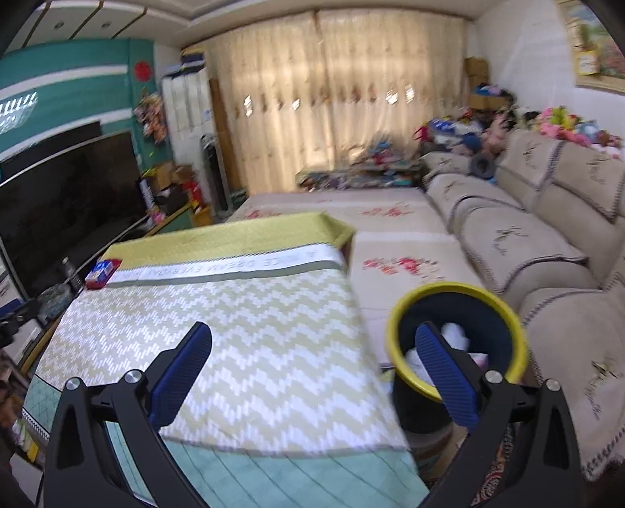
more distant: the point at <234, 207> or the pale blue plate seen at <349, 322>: not in this picture
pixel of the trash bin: <457, 334>
